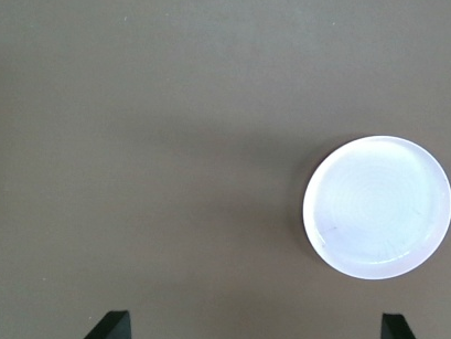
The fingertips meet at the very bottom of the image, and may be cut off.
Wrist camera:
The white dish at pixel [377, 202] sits 39.2 centimeters from the gripper's fingertips.
